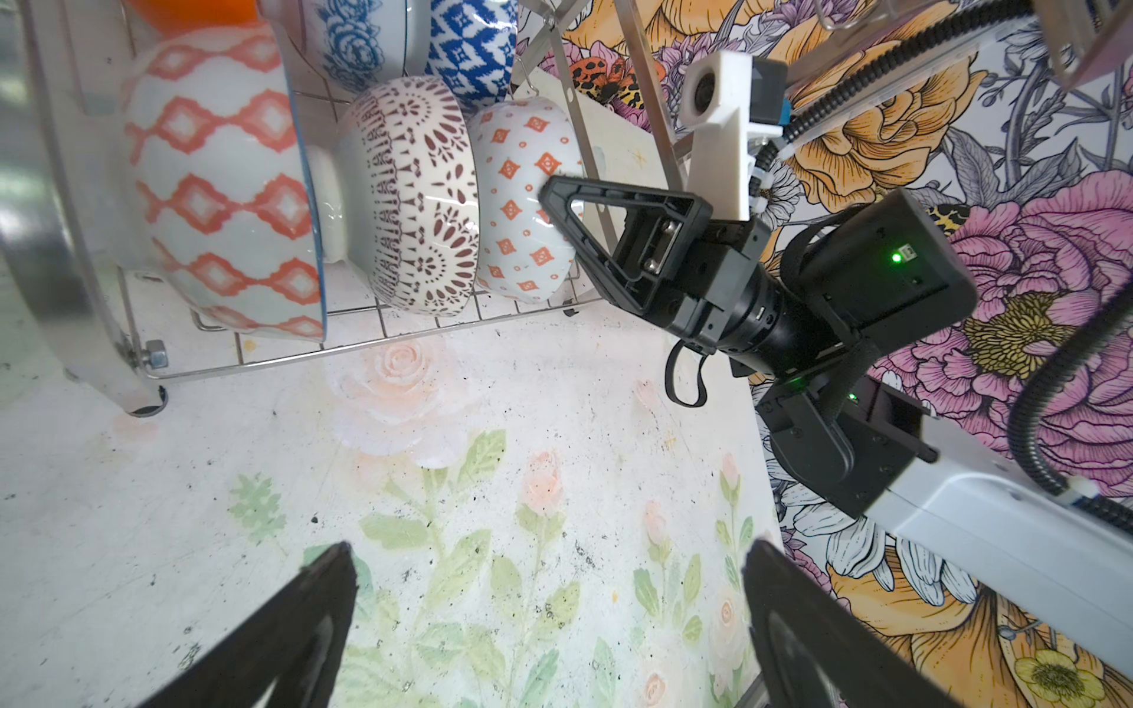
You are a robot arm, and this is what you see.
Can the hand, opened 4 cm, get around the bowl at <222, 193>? No
